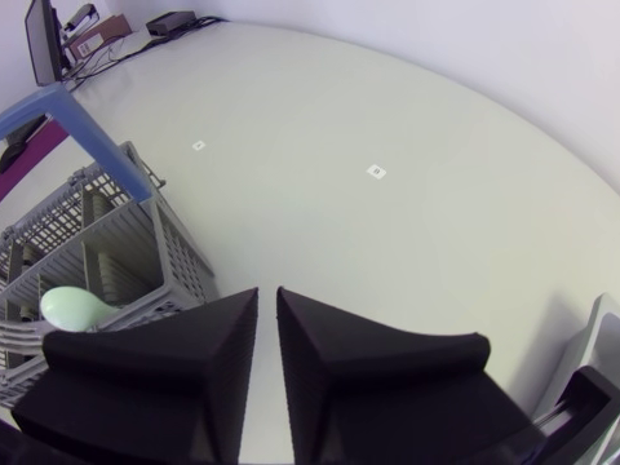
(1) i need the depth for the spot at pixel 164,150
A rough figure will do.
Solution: 37 cm or so.
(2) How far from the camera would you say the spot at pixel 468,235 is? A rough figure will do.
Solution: Roughly 25 cm from the viewpoint.
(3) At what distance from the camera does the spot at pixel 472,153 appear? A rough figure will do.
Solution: 31 cm or so.
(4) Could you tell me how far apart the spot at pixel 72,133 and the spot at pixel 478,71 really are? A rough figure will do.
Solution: Close to 51 cm.
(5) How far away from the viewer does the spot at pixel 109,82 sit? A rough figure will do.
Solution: I'd estimate 61 cm.
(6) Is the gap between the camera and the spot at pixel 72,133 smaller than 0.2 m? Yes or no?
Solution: yes
